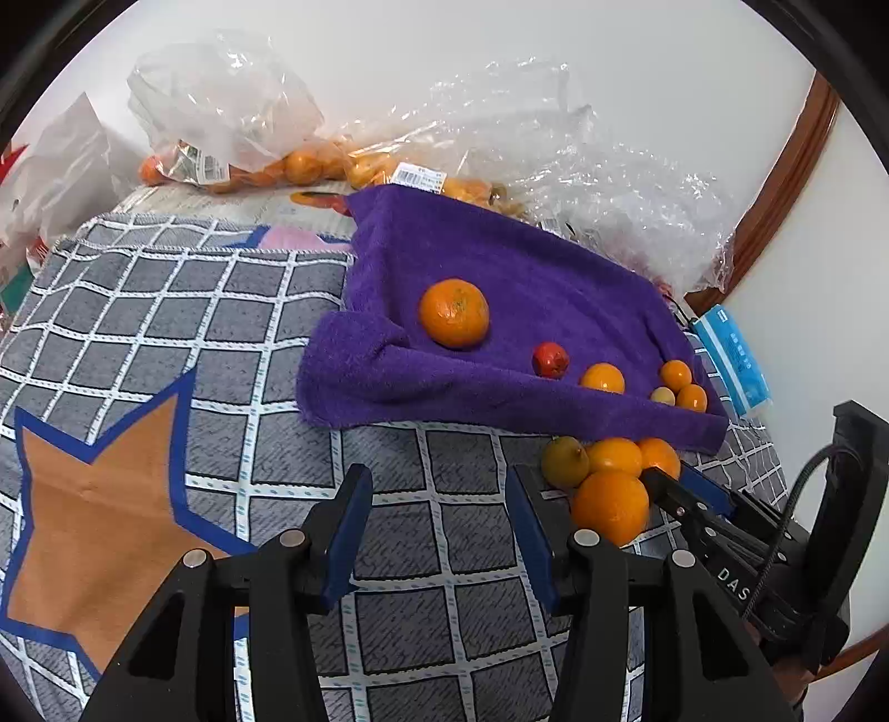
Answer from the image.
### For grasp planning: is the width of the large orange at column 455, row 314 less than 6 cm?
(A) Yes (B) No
A

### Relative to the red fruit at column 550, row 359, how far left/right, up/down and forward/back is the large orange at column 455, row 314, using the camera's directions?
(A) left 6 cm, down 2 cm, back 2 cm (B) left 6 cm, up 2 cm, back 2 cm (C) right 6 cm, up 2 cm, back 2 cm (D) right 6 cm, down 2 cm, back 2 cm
B

